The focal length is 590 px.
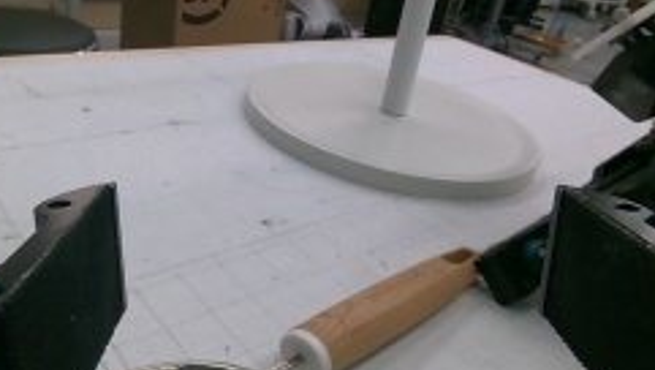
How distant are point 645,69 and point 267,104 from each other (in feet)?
0.724

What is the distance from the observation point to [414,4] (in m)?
0.394

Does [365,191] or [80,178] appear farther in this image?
[365,191]

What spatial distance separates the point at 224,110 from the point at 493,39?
10.954 feet

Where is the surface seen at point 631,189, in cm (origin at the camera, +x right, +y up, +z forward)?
(12.4, -0.2, 25.2)

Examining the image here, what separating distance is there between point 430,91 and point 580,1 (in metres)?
5.134

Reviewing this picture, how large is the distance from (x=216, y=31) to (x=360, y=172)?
5.509ft

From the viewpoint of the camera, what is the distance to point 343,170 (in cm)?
34.9

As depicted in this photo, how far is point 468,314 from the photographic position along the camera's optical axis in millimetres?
260

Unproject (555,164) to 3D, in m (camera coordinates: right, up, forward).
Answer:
(0.164, 0.015, 0.441)

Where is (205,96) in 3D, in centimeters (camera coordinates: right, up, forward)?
(-8.9, 6.4, 42.1)

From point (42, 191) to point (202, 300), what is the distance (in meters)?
0.105

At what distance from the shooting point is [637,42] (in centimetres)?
26.6

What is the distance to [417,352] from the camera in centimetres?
23.2

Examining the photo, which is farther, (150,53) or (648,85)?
(150,53)

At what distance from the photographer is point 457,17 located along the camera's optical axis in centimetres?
341.4

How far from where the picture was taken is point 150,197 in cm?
28.9

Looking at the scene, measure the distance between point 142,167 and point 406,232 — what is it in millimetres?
144

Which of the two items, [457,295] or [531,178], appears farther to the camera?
[531,178]

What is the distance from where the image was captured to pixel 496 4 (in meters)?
3.454

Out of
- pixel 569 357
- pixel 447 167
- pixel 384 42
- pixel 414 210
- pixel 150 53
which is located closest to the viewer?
pixel 569 357

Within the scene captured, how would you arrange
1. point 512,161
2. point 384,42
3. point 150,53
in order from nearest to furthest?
1. point 512,161
2. point 150,53
3. point 384,42

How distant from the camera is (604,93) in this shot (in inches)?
11.42
